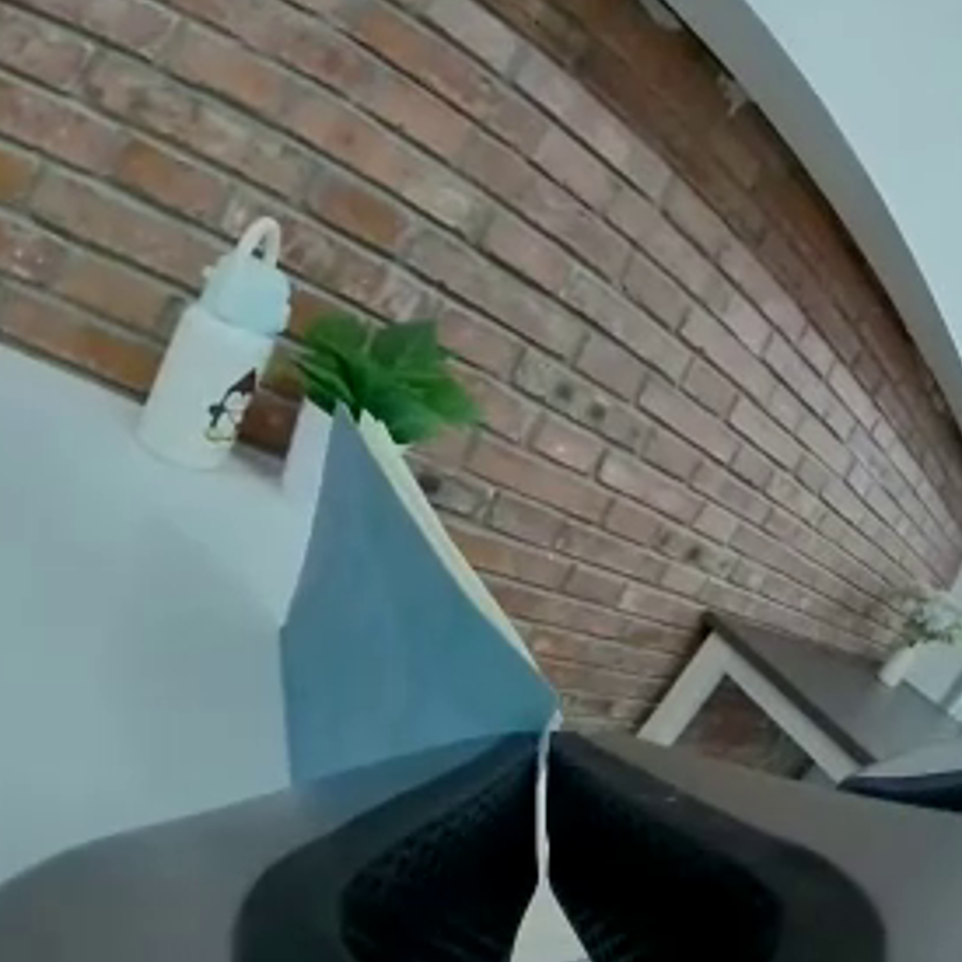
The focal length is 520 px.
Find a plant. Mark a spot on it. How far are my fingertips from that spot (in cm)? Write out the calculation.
Where the fingertips would meet: at (569, 722), depth ≈ 11.0 cm
Plant: at (376, 369), depth ≈ 45.1 cm
Ahead = object depth - fingertip depth = 45.1 - 11.0 = 34.1 cm
Right of the fingertips ≈ -14.7 cm
Down from the fingertips ≈ -15.3 cm
Total distance = √(ahead² + right² + down²) = √(34.1² + (-14.7)² + (-15.3)²) = 40.2 cm
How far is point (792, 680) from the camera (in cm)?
84.2
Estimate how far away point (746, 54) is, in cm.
51.1
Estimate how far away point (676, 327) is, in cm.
72.3
